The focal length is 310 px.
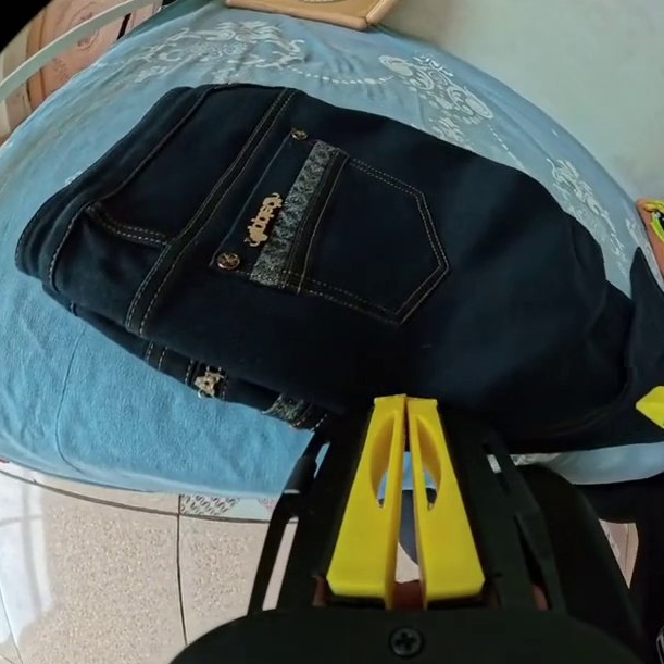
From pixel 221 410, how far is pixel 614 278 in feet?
2.873

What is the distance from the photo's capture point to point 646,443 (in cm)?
33.8

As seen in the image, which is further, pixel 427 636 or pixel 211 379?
pixel 211 379

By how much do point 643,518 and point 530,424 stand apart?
0.713m

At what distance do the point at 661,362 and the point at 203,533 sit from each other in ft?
4.706

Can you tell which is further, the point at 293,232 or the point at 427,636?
the point at 293,232

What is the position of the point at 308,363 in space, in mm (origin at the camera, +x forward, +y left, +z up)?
(222, 17, -22)

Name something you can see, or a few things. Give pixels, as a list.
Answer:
- pale blue patterned bedspread (0, 349)

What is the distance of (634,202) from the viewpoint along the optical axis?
1019mm

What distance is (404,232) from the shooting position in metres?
0.292

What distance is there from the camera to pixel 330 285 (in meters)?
0.246

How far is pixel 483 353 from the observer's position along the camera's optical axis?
0.884 ft

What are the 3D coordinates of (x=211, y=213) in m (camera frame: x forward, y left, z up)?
(0.254, 0.105, 0.104)

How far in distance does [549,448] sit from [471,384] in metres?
0.162

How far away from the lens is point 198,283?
22.4cm

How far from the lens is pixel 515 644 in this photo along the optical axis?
0.089ft

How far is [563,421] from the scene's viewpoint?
28.4 centimetres
